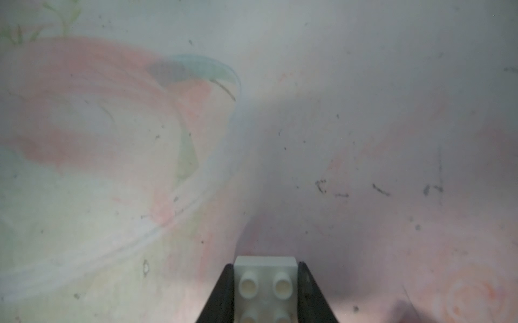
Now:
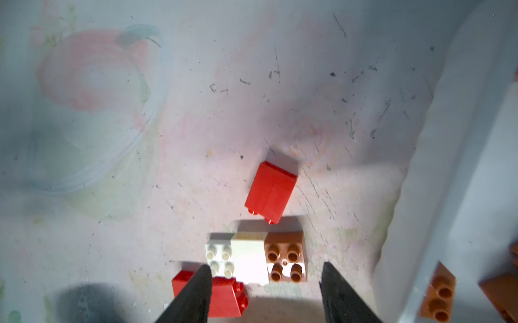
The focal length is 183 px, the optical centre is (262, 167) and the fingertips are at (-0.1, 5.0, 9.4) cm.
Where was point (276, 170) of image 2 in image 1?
out of view
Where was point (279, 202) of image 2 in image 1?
out of view
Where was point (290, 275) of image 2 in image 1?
out of view
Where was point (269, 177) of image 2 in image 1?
out of view
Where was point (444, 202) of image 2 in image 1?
out of view
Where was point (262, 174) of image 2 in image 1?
out of view
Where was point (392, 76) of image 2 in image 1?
out of view
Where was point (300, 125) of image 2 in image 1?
[468, 277]
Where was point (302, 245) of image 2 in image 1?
out of view
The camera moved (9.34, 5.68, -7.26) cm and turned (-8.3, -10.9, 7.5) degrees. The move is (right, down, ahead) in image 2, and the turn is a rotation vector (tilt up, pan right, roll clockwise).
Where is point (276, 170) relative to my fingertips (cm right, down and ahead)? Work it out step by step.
Same point in image 1: out of view, so can't triangulate
Depth by eye ≈ 14.4 cm
Right of the camera = (x − centre x) × depth / focal length = (276 − 262) × 14.4 / 183 = 1.1 cm
Down from the camera = (y − centre y) × depth / focal length = (170 − 167) × 14.4 / 183 = 0.2 cm
From the fingertips = (right, down, depth) − fingertips = (1.1, 0.2, 14.4) − (-0.1, 5.0, 9.4) = (1.2, -4.8, 5.0) cm
Between the fingers? no
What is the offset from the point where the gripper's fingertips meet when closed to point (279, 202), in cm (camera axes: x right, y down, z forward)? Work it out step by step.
Same point in image 1: out of view, so can't triangulate
Depth by eye ≈ 14.7 cm
Right of the camera ≈ 1.3 cm
Down from the camera ≈ 2.6 cm
From the fingertips = (right, down, depth) − fingertips = (1.3, 2.6, 14.7) − (-0.1, 5.0, 9.4) = (1.4, -2.4, 5.3) cm
Between the fingers? no
